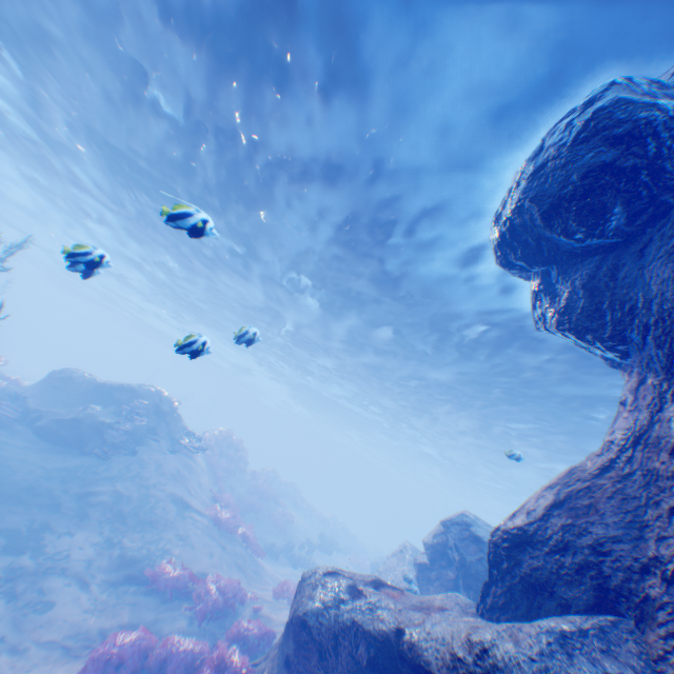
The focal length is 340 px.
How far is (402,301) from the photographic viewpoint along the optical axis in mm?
15727

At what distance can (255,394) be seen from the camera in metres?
66.2

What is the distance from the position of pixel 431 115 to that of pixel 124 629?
14355mm

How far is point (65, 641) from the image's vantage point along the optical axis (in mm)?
7758

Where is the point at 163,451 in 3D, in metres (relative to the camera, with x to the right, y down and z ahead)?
(-8.42, 5.55, 16.38)

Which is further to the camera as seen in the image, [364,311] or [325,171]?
[364,311]

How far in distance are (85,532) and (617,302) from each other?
15.1 meters

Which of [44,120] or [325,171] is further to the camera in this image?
[44,120]

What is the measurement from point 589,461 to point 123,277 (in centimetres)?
3844

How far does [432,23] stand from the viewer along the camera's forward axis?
6715 millimetres

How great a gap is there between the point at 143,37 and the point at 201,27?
7.68 ft

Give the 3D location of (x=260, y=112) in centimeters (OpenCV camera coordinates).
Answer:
(-231, -680, 1019)

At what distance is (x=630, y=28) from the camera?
5.67m

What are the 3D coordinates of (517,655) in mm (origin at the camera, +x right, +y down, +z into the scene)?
(1934, 3412, 3609)

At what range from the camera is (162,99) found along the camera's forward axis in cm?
1142

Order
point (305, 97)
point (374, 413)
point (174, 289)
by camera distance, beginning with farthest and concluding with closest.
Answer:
point (374, 413) → point (174, 289) → point (305, 97)

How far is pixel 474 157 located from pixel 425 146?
1.28 meters

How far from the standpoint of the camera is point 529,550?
16.4ft

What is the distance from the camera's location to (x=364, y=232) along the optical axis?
1277cm

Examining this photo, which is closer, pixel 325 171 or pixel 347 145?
pixel 347 145

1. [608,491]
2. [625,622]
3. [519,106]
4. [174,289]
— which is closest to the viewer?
[625,622]

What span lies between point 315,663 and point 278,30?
43.4ft

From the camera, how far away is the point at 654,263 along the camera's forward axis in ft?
14.0
